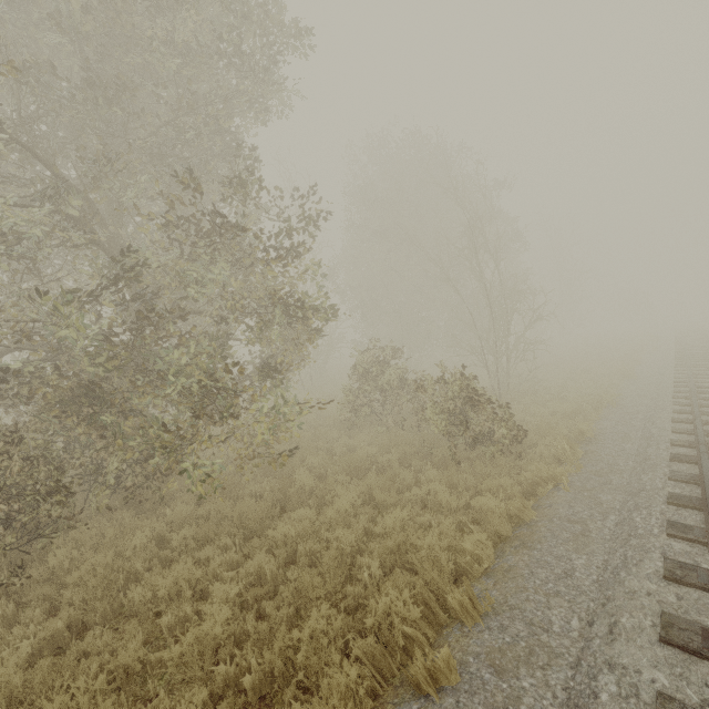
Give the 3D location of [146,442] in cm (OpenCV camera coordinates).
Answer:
(-385, 163, 656)

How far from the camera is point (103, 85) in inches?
293

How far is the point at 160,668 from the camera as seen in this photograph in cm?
411

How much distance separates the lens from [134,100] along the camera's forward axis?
27.6 feet

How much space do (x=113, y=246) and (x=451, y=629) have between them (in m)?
10.1

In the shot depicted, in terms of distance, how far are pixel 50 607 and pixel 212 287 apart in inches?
225

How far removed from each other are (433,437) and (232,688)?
6983 millimetres

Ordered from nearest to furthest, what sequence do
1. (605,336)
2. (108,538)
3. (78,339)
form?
(108,538) → (78,339) → (605,336)

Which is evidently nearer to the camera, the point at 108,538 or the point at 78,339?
the point at 108,538

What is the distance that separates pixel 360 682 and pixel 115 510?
6768mm

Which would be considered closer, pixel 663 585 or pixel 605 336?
pixel 663 585

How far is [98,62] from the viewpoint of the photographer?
7.99m

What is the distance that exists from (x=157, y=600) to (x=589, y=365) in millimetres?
22793

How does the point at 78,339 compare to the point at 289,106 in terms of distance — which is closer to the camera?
the point at 78,339

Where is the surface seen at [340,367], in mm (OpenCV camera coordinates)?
(-1127, 1037, 28859)

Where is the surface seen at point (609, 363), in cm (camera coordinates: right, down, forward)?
(1491, 55, 2070)

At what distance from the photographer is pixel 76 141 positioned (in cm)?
902

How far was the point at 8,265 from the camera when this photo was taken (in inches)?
262

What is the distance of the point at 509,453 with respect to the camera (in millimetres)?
9008

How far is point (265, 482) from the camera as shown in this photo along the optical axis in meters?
8.34

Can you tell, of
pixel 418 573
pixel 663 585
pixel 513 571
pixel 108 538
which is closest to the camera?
pixel 663 585

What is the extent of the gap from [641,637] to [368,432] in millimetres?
9035

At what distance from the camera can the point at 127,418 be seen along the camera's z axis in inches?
260
